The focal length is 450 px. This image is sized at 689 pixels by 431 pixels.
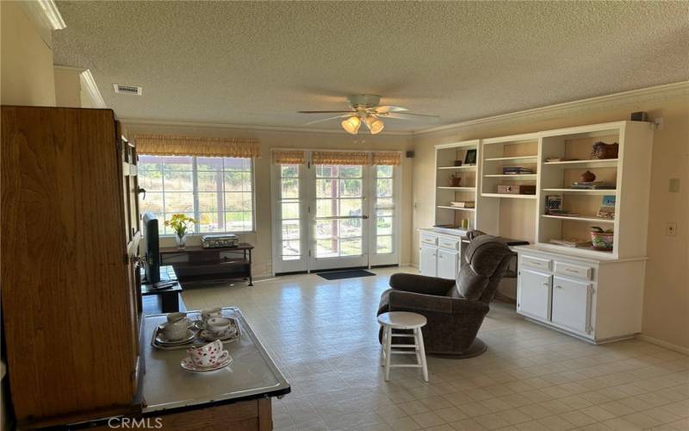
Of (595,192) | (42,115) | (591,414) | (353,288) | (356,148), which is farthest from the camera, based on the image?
(356,148)

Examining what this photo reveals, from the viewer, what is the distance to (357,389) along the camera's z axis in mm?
3178

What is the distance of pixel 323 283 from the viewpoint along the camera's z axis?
6.45 meters

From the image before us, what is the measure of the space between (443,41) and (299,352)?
2695 millimetres

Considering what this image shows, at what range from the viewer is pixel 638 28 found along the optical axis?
7.87 feet

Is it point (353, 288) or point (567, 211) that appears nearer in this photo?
point (567, 211)

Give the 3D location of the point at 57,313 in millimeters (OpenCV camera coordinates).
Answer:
(-896, 305, 1398)

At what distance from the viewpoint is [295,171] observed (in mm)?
6953

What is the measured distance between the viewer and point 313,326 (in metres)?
4.55

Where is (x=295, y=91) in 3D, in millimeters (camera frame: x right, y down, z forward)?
(-442, -1124, 4078)

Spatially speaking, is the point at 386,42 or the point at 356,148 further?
the point at 356,148

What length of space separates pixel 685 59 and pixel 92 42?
12.5ft

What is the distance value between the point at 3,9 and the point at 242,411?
5.42ft

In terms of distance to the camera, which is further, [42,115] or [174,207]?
[174,207]

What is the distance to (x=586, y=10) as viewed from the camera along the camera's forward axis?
2158mm

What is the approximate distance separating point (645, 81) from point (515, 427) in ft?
9.70

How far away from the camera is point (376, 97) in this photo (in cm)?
412

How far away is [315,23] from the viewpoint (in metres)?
2.36

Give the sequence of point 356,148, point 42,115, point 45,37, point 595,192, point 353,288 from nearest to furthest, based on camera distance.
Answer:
point 42,115 < point 45,37 < point 595,192 < point 353,288 < point 356,148

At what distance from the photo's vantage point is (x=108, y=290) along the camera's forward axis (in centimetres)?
144

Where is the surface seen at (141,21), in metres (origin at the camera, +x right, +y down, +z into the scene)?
(-1.06, -1.01, 2.34)

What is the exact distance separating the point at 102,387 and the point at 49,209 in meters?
0.59

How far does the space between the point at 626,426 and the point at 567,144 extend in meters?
3.05
